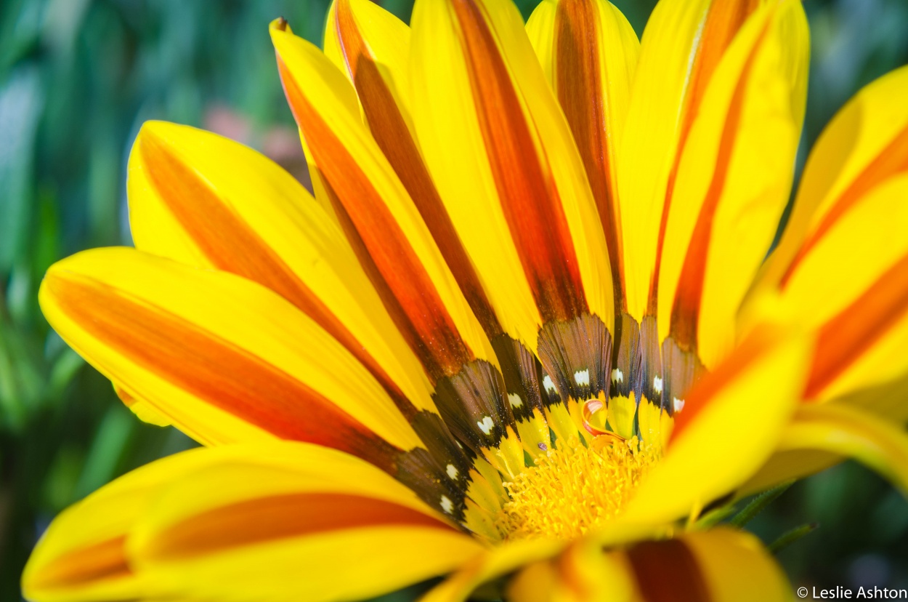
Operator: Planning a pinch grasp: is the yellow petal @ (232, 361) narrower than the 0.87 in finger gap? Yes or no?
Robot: yes
